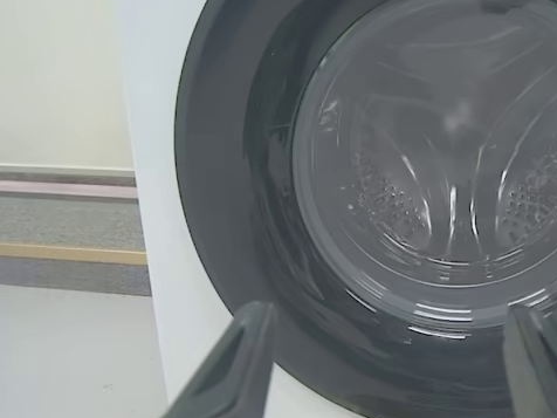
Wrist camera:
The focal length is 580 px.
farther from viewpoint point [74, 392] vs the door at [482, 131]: point [74, 392]
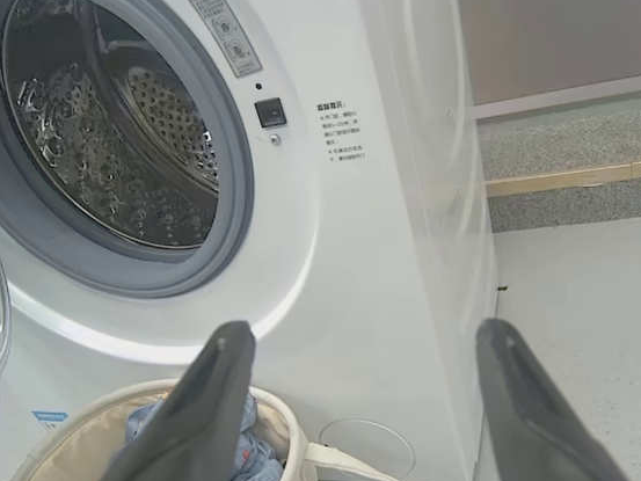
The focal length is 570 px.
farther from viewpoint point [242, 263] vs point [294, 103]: point [242, 263]
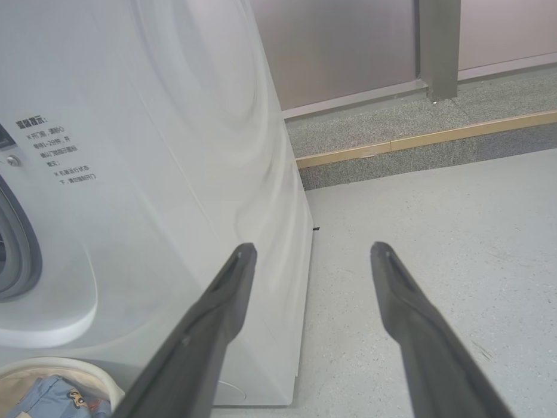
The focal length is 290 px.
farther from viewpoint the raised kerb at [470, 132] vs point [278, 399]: raised kerb at [470, 132]
